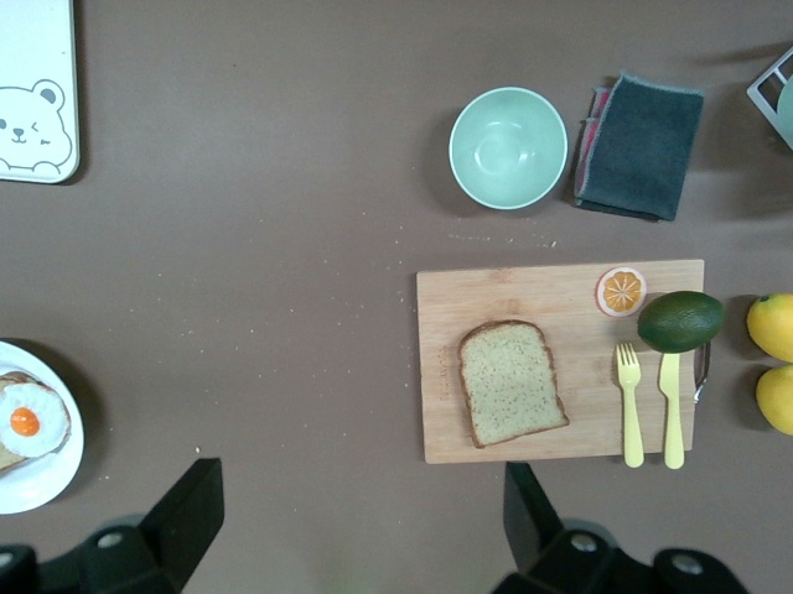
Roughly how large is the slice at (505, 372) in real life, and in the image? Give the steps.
Real span ≈ 14.0 cm
Edges: (493, 321), (521, 434)
Apparent span = √((521 - 493)² + (434 - 321)²) = 116 px
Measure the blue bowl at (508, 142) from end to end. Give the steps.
Real span ≈ 12.0 cm
Edges: (508, 88), (508, 208)
Apparent span = 208 - 88 = 120 px
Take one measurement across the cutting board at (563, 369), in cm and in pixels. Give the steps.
Real span ≈ 23.6 cm
Edges: (559, 266), (568, 456)
Apparent span = √((568 - 559)² + (456 - 266)²) = 190 px
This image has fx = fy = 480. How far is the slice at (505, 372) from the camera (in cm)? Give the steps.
Depth = focal length × real span / apparent span = 480 × 14.0 / 116 = 57.9 cm
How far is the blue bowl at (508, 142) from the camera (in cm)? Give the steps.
Depth = focal length × real span / apparent span = 480 × 12.0 / 120 = 48.0 cm
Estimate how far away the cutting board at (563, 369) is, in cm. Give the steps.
Depth = focal length × real span / apparent span = 480 × 23.6 / 190 = 59.6 cm
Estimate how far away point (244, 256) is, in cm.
55.8
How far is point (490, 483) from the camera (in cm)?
60.8
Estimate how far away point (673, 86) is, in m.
0.520
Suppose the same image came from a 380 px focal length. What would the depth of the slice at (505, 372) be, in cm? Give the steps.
Depth = focal length × real span / apparent span = 380 × 14.0 / 116 = 45.9 cm
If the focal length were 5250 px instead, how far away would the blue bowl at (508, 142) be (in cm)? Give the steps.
Depth = focal length × real span / apparent span = 5250 × 12.0 / 120 = 525.0 cm
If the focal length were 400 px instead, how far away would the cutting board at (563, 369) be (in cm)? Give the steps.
Depth = focal length × real span / apparent span = 400 × 23.6 / 190 = 49.7 cm
